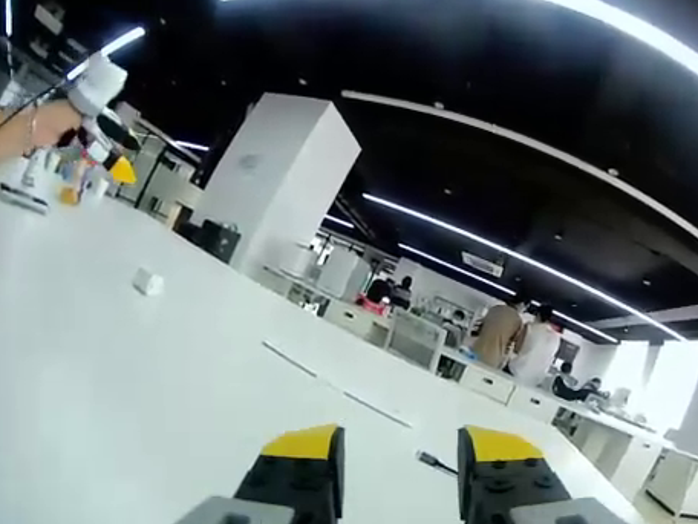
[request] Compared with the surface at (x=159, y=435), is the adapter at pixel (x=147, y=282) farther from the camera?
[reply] yes
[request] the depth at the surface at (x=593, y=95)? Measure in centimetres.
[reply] Roughly 170.4 cm.
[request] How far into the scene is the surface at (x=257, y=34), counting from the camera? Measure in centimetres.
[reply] 279.5 cm.
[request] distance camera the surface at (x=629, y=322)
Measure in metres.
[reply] 3.881 m or so.
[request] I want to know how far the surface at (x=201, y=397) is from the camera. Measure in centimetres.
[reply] 27.8 cm, roughly.
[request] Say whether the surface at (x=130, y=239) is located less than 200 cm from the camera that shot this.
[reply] yes
